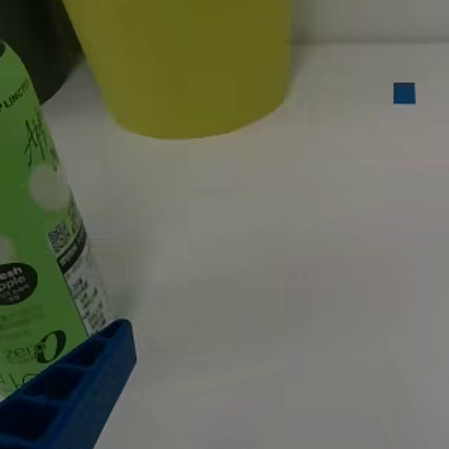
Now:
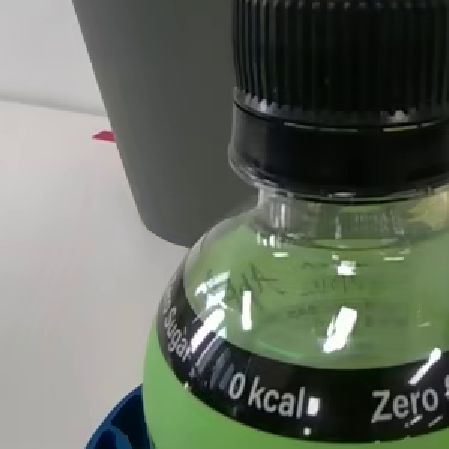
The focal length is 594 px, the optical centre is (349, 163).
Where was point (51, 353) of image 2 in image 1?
out of view
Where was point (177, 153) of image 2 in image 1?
out of view
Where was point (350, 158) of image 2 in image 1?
out of view
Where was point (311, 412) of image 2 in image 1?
out of view
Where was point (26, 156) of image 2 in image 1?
out of view
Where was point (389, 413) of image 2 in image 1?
out of view
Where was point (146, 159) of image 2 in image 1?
out of view
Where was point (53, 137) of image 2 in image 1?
out of view
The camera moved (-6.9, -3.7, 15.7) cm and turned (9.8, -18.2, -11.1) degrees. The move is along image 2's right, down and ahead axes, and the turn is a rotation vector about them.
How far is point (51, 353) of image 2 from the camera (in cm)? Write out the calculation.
In image 1: out of view, so can't triangulate
Estimated depth ≈ 30.5 cm
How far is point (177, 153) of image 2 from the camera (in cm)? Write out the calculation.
In image 1: out of view, so can't triangulate
Estimated depth ≈ 35.4 cm
